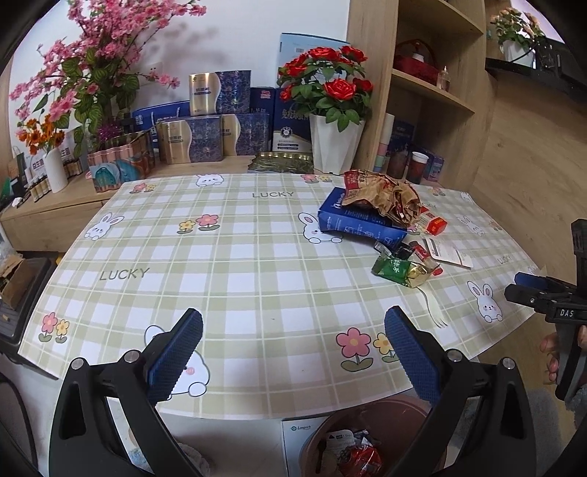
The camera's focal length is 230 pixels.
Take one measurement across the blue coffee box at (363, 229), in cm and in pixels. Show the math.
True span ≈ 13.5 cm
Endpoints: (323, 203), (390, 247)
Span in pixels = √((390 − 323)² + (247 − 203)²) = 80 px
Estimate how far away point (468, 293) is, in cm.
29.6
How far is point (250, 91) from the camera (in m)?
0.637
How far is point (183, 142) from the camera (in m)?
0.669
